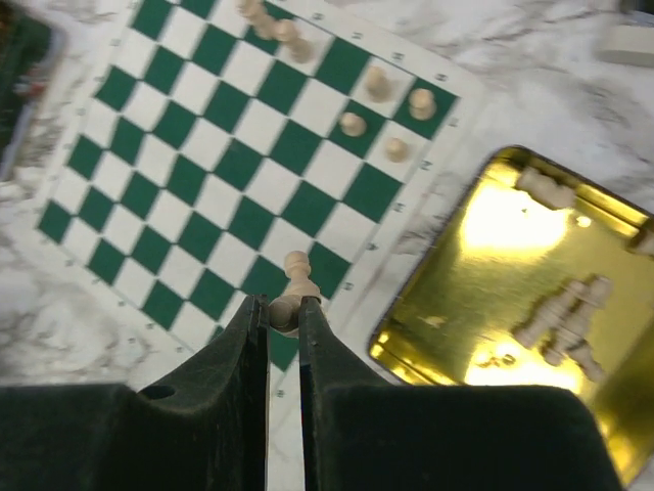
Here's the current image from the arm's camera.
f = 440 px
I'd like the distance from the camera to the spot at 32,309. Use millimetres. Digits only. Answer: 443
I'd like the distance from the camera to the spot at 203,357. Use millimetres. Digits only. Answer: 91
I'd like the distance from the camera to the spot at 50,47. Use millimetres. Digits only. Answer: 410
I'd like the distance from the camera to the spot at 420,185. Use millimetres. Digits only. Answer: 343
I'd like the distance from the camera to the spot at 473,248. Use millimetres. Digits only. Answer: 334
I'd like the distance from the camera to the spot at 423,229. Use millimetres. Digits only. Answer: 345
